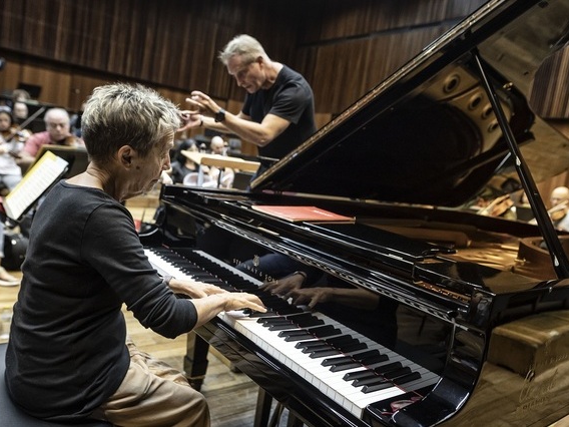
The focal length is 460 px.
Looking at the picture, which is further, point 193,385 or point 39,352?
point 193,385

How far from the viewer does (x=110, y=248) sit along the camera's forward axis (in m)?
1.11

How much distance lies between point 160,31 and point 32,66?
3.23m

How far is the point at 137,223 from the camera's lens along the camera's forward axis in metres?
4.42

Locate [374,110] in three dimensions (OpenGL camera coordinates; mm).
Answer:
(326, 374, -1683)

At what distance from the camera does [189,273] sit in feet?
6.10

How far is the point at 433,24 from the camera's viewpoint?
10.9m

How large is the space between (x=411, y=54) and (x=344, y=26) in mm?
2548

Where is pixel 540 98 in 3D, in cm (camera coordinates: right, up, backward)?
(507, 227, -915)

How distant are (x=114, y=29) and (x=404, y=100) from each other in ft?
37.7

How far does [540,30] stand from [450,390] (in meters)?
1.35

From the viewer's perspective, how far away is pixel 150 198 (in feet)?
30.4

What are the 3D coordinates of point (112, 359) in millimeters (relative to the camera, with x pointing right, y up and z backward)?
(-464, -393, -1249)

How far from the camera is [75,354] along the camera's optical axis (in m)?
1.18

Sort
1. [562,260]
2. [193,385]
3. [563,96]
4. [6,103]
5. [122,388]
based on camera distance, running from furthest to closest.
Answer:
[563,96] > [6,103] > [193,385] > [562,260] > [122,388]

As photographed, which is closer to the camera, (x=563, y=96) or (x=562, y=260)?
(x=562, y=260)

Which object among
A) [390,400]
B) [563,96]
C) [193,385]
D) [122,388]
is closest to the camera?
[390,400]

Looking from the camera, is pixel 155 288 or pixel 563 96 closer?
pixel 155 288

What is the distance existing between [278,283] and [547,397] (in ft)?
2.74

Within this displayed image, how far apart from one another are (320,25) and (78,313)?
13.8 meters

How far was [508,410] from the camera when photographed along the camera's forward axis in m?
1.11

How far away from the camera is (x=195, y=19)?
12.5m

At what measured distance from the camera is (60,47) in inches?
426
